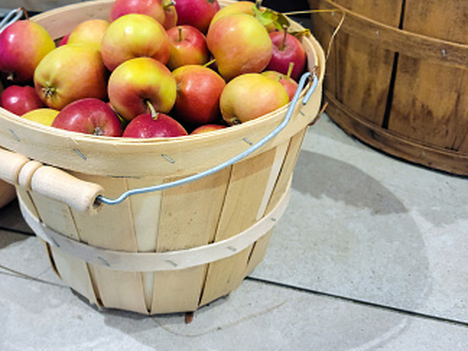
The width of the red apple at pixel <71, 75> is 5.8 centimeters.
A straight line from the pile of apple at pixel <152, 67> to the wooden bushel basket at pixel <148, 224> would be 11.8 centimeters long.
In this photo, of the basket metal wire handle and the red apple at pixel <71, 75>, the more distant one is the red apple.
